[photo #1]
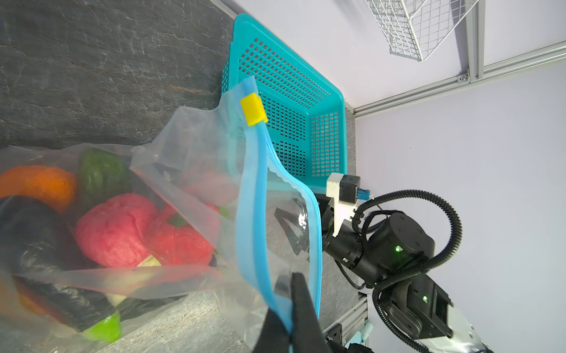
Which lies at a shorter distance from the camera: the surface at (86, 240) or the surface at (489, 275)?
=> The surface at (86, 240).
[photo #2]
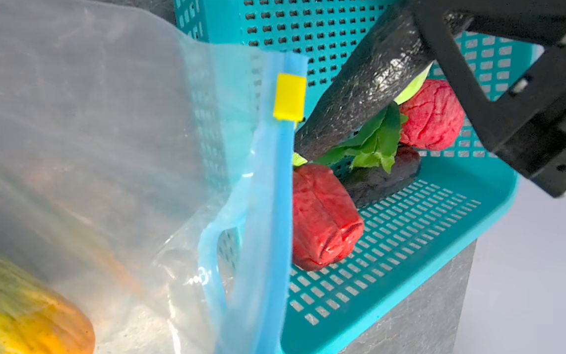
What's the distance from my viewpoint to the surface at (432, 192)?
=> About 0.393 metres.
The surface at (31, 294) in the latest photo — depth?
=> About 0.151 metres.
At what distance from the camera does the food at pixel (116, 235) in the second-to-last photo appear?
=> About 0.195 metres.
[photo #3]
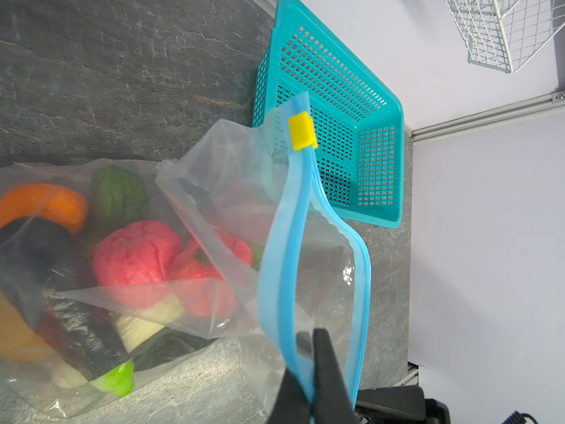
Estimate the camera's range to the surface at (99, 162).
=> About 0.280 metres.
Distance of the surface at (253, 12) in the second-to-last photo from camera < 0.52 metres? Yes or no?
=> Yes.
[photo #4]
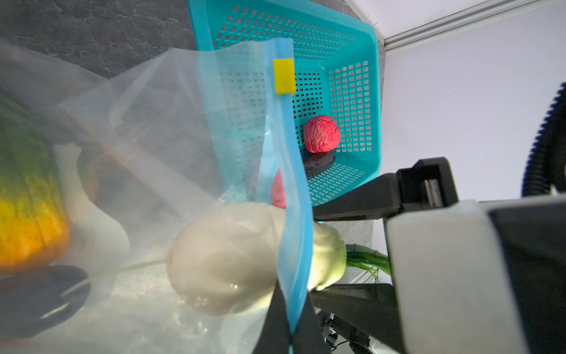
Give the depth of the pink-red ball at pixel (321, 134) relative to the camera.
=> About 0.356 metres.
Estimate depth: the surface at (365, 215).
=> About 0.127 metres.
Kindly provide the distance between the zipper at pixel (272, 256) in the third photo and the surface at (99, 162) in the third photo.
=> About 0.287 metres.
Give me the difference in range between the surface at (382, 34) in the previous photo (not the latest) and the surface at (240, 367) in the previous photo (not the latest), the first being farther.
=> About 0.101 metres.
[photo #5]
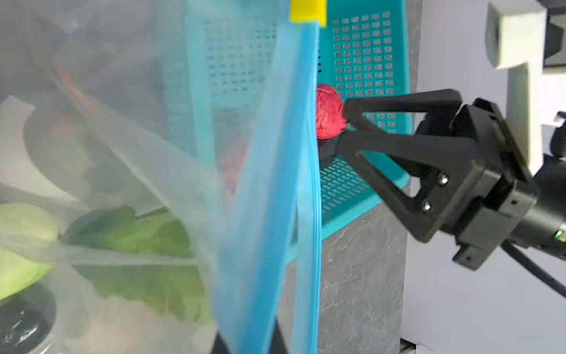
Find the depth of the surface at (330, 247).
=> About 0.611 metres.
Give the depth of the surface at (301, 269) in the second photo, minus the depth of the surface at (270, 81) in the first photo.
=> -0.185 metres.
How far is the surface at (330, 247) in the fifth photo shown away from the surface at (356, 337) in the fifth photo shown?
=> About 0.169 metres.
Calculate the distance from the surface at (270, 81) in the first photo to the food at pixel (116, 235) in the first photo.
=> About 0.381 metres.
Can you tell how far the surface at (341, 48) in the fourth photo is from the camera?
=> About 0.371 metres.
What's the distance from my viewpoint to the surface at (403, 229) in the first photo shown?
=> About 0.278 metres.
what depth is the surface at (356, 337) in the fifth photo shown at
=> About 0.692 metres.
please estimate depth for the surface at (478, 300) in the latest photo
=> About 0.806 metres.
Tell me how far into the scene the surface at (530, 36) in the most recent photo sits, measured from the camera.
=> About 0.201 metres.
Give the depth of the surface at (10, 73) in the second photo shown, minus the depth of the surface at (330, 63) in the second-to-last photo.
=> -0.253 metres.
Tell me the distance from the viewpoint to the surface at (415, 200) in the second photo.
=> About 0.374 metres.
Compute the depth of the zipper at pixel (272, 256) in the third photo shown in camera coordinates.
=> About 0.075 metres.
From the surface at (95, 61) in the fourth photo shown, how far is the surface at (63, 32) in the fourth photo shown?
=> About 0.026 metres.
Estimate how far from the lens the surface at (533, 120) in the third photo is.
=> About 0.585 metres.
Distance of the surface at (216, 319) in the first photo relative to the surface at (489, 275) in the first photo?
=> About 0.750 metres.
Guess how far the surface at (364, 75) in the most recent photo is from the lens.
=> About 0.538 metres.
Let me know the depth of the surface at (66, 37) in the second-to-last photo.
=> About 0.175 metres.
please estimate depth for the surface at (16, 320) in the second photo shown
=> About 0.139 metres.
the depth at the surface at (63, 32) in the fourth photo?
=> About 0.173 metres.
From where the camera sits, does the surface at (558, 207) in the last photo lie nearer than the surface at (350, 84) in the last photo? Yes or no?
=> Yes.
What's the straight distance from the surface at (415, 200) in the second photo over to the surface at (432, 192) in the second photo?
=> About 0.031 metres.
